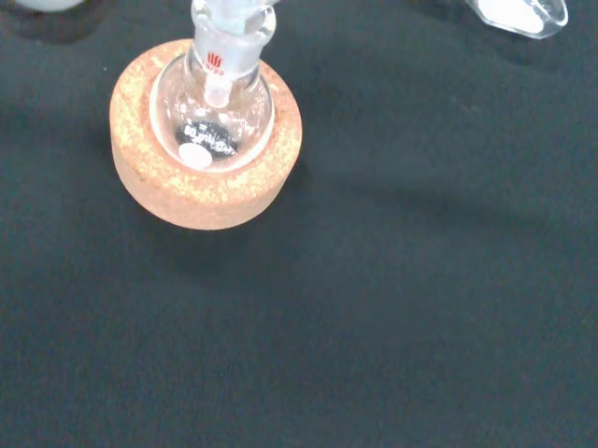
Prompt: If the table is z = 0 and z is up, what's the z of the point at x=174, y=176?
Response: 1.1 inches.

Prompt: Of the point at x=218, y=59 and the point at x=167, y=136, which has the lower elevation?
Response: The point at x=167, y=136.

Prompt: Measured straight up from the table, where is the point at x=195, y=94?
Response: 2.0 inches.

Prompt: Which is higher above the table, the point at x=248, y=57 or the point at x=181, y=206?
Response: The point at x=248, y=57.

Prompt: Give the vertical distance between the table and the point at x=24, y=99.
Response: 0.0 inches.

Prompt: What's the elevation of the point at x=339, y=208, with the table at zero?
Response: 0.0 inches.

